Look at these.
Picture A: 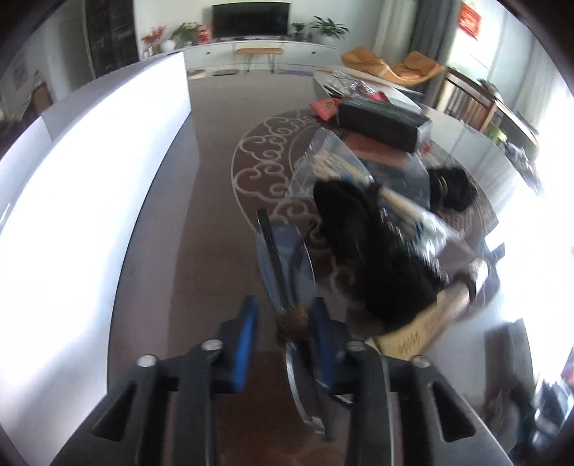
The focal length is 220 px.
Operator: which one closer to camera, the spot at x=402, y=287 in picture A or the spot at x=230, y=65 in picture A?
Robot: Looks like the spot at x=402, y=287 in picture A.
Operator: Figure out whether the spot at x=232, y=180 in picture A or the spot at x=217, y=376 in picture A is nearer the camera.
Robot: That's the spot at x=217, y=376 in picture A.
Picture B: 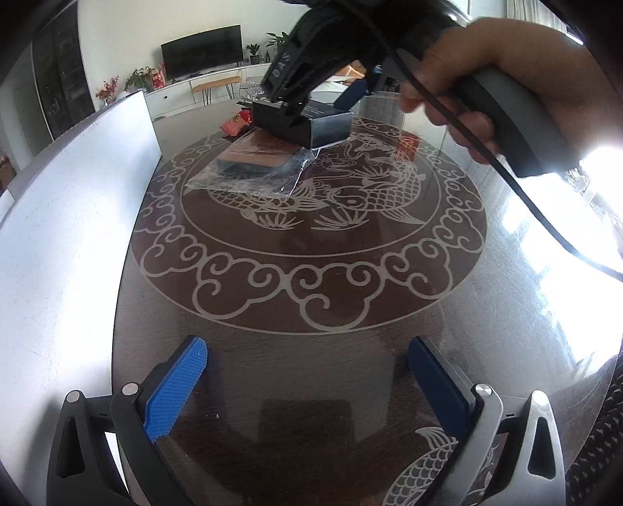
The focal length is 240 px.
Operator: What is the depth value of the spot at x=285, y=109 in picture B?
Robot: It's 17 cm away.
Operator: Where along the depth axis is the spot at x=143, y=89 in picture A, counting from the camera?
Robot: Somewhere near 13 cm.
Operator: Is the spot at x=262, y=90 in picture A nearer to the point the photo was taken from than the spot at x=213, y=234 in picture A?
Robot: No
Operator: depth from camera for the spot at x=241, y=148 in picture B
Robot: I'd estimate 21 cm.
